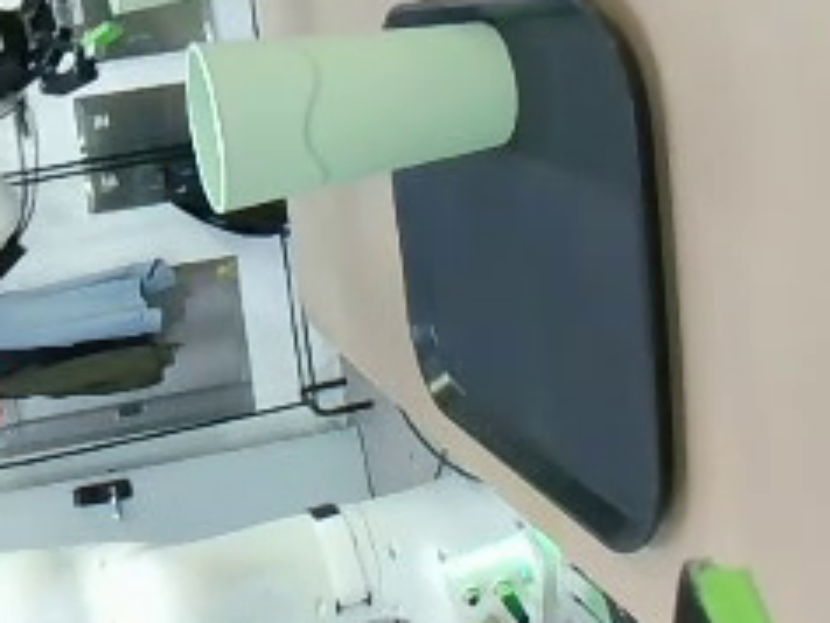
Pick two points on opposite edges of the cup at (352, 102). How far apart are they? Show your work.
Actual size ≈ 7.1 cm
Edge pixels: (339, 36), (367, 176)
Size in the image = √((367 − 339)² + (176 − 36)²) = 143 px
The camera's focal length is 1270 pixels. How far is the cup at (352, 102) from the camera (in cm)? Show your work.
Depth = focal length × actual size ÷ size in the image = 1270 × 7.1 ÷ 143 = 63.1 cm
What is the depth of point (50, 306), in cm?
428.6
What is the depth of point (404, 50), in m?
0.629
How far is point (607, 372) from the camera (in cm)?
58.9
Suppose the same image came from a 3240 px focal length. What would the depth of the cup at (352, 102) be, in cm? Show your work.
Depth = focal length × actual size ÷ size in the image = 3240 × 7.1 ÷ 143 = 160.9 cm
